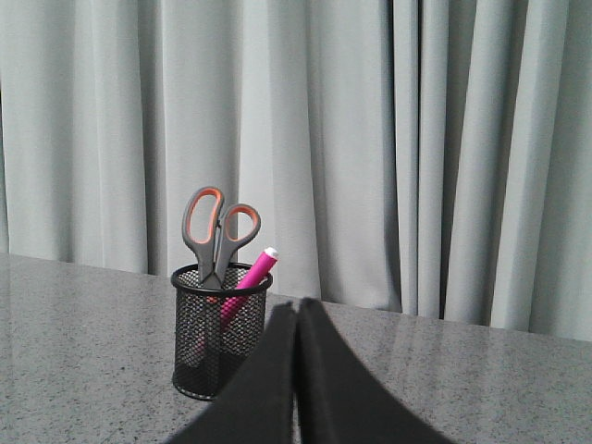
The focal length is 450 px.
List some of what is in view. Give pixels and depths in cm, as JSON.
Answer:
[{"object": "scissors", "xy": [219, 232], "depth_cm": 45.8}, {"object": "bin", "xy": [204, 338], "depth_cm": 38.1}, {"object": "pen", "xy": [252, 278], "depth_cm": 41.5}]

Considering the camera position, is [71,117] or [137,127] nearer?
[137,127]

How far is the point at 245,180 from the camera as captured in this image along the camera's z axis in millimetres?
664

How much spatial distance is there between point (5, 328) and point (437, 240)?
52.8 cm

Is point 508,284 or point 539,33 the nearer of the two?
point 539,33

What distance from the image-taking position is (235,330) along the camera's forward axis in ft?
1.268

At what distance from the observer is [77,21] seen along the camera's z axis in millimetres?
731

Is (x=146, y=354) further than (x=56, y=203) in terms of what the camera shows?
No

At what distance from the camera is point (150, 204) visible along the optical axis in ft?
2.410

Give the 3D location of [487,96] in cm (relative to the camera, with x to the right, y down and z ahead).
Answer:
(23.5, -14.5, 57.3)

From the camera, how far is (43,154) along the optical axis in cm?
75.0

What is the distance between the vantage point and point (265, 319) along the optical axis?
0.565 m

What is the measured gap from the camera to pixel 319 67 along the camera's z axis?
0.647 metres

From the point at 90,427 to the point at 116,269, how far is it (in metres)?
0.429

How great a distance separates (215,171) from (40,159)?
12.00 inches

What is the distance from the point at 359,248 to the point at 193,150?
0.285 m

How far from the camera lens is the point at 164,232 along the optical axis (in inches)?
28.82

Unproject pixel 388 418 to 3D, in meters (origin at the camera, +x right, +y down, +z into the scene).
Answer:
(0.013, 0.029, 0.065)
